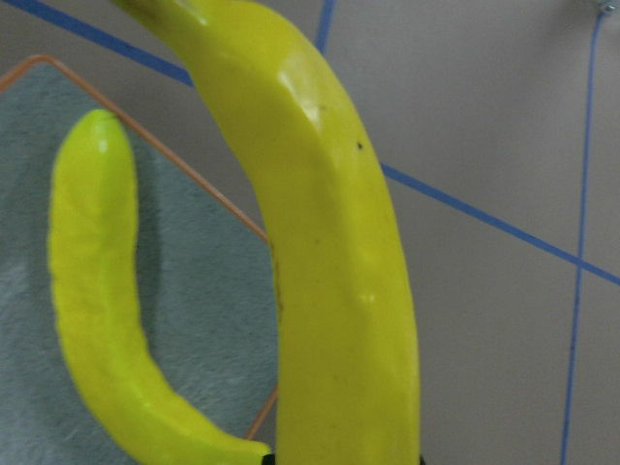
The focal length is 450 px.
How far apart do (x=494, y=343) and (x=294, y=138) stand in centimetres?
35.2

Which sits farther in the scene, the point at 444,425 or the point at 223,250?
the point at 444,425

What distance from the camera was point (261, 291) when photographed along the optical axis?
0.290 meters

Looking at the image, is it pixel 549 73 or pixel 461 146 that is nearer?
pixel 461 146

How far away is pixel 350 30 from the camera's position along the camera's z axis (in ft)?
1.167

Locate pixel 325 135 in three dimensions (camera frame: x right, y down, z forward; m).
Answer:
(0.004, -0.028, 0.126)

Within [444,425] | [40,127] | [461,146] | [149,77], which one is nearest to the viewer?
[40,127]

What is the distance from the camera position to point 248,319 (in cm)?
28.5

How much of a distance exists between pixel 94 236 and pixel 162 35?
121 millimetres

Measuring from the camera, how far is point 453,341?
15.17 inches

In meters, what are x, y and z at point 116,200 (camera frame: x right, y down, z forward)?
(-0.099, -0.018, 0.231)

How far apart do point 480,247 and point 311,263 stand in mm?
320

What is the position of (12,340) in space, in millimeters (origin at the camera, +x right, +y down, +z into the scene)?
(-150, 53, 225)

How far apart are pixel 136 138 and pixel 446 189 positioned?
25.5 centimetres

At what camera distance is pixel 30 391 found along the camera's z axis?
0.744 ft

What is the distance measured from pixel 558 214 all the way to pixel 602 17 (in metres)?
0.249

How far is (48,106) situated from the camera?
10.14 inches

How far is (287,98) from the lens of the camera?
127mm

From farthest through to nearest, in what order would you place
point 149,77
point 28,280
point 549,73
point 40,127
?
point 549,73, point 149,77, point 40,127, point 28,280

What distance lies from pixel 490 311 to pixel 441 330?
60mm

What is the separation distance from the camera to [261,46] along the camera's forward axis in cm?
13.2

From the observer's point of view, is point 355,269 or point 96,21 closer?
point 355,269

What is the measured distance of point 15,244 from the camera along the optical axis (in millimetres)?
234
